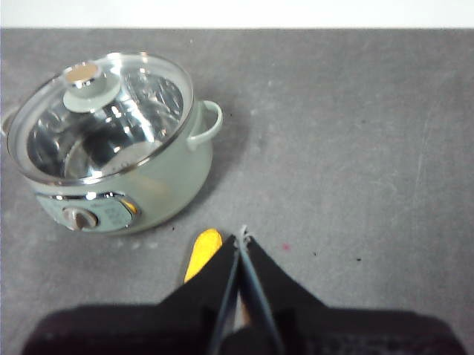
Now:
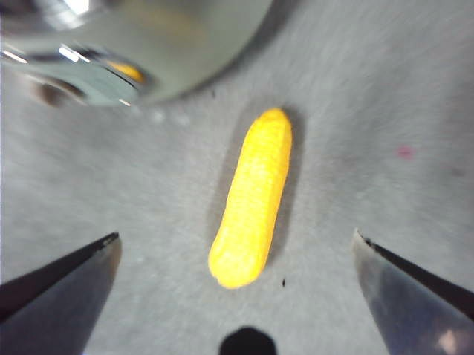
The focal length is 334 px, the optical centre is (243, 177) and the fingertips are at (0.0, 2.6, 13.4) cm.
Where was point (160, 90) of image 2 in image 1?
[144, 221]
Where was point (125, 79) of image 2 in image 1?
[128, 210]
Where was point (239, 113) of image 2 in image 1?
[189, 237]
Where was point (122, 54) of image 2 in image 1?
[130, 195]
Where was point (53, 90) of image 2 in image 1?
[81, 218]
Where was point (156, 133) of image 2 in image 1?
[134, 255]
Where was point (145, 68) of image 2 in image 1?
[139, 206]
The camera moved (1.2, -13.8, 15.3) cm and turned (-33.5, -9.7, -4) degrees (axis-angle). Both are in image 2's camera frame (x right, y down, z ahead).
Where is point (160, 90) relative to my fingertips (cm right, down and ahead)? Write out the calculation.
In image 1: (144, 221)
Lens distortion: small
Corrected for the turn = (144, 221) rotated by (33.5, 9.7, 4) degrees = (202, 10)
Shift in y = 10 - 90 = -80 px
Pixels from centre = 10 - 177 = -167 px
Depth = (focal length × move down - pixels from centre × move ahead) / shift = (334 × (-13.8) - (-167) × 15.3) / (-80) = (-4609.2 - (-2555.1)) / (-80) = -2054.1 / (-80) = 25.7 cm
Right of the camera = (x - centre x) × depth / focal length = (160 - 243) × 25.7 / 334 = -6.4 cm
Down from the camera = (y - centre y) × depth / focal length = (90 - 177) × 25.7 / 334 = -6.7 cm
Offset = (right, down, depth) - fingertips = (-6.4, -6.7, 25.7) - (0.0, 2.6, 13.4) = (-6.4, -9.3, 12.3) cm
Between the fingers? no
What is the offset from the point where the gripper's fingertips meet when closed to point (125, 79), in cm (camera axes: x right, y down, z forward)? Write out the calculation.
In image 1: (128, 210)
Lens distortion: small
Corrected for the turn = (128, 210) rotated by (33.5, 9.7, 4) degrees = (184, -4)
Shift in y = -4 - 79 = -83 px
Pixels from centre = -4 - 177 = -181 px
Depth = (focal length × move down - pixels from centre × move ahead) / shift = (334 × (-13.8) - (-181) × 15.3) / (-83) = (-4609.2 - (-2769.3)) / (-83) = -1839.9 / (-83) = 22.2 cm
Right of the camera = (x - centre x) × depth / focal length = (125 - 243) × 22.2 / 334 = -7.8 cm
Down from the camera = (y - centre y) × depth / focal length = (79 - 177) × 22.2 / 334 = -6.5 cm
Offset = (right, down, depth) - fingertips = (-7.8, -6.5, 22.2) - (0.0, 2.6, 13.4) = (-7.8, -9.1, 8.8) cm
Between the fingers? no
